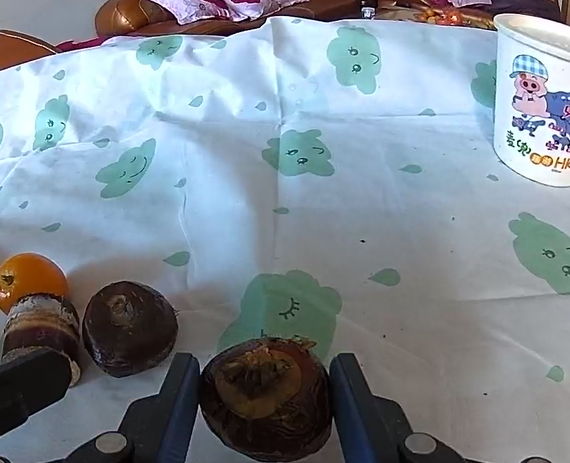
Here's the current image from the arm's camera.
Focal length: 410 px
Report the point-to-point distance between the white cartoon mug near (x=555, y=108) and the dark brown round fruit near (x=265, y=407).
A. 80 millimetres
B. 135 millimetres
C. 228 millimetres
D. 386 millimetres
C
Looking at this photo, what's the depth of the dark brown round fruit near (x=265, y=407)?
A. 103 millimetres
B. 48 millimetres
C. 219 millimetres
A
How far does the camera sit from the spot at pixel (x=263, y=229)?
A. 92 millimetres
B. 199 millimetres
B
Estimate the distance that separates the spot at pixel (x=53, y=381) and the spot at pixel (x=410, y=5).
A. 2461 millimetres
B. 4954 millimetres
C. 1734 millimetres
D. 3492 millimetres
D
